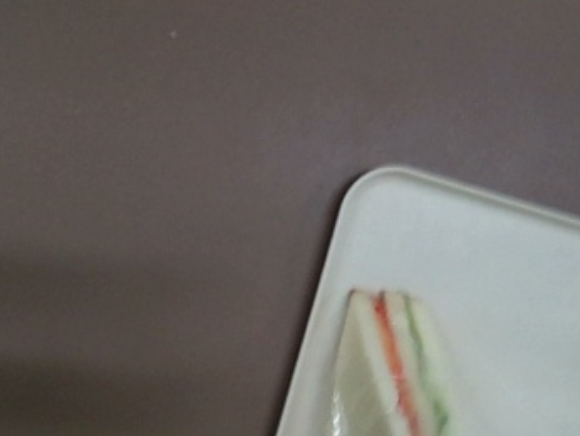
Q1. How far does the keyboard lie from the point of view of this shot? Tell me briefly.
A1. I can't find the keyboard in this picture.

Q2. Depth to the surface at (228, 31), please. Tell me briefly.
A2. It's roughly 39.8 centimeters from the lens.

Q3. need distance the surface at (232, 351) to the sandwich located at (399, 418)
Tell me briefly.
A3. My estimate is 11.5 centimeters.

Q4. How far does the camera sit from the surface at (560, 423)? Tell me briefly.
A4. 42.2 centimeters or so.

